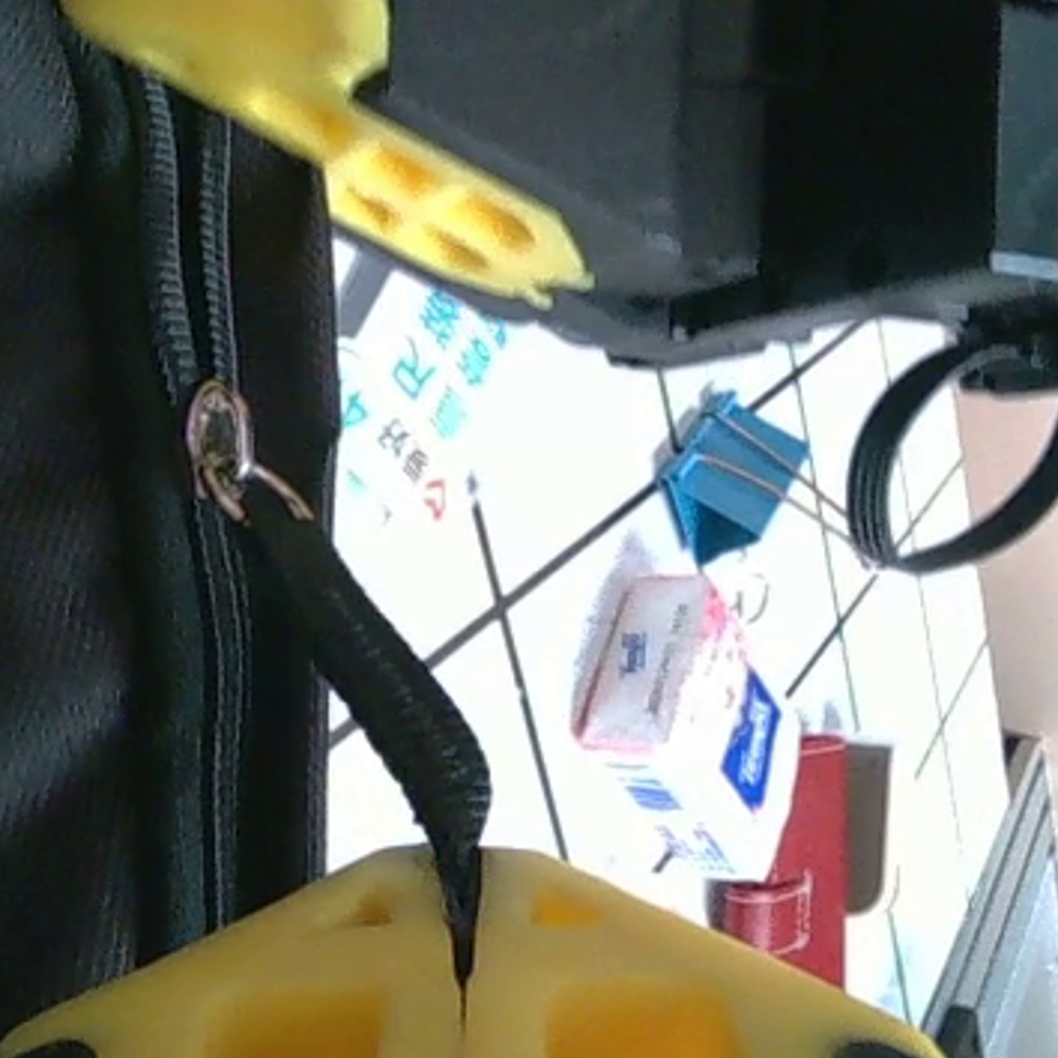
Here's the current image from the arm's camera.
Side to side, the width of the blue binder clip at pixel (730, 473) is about 3.2 cm.
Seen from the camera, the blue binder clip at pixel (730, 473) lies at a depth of 34.8 cm.
